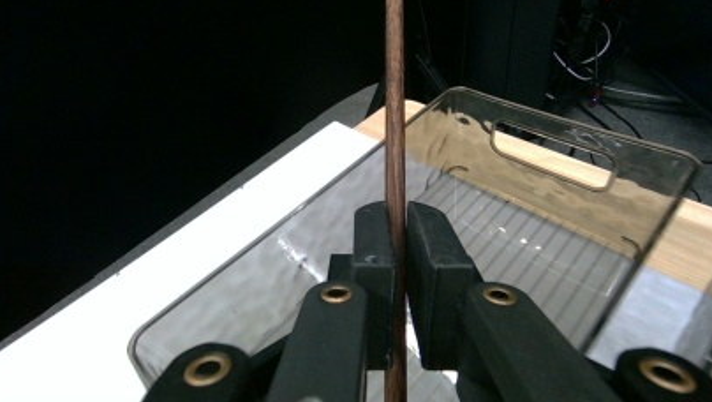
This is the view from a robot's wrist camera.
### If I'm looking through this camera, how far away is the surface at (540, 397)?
roughly 4.7cm

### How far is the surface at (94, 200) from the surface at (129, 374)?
roughly 22.8cm

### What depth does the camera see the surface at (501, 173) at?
roughly 29.5cm

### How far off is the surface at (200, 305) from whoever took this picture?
roughly 20.1cm

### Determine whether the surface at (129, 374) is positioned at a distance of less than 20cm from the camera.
no

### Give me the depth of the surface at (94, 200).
roughly 39.9cm

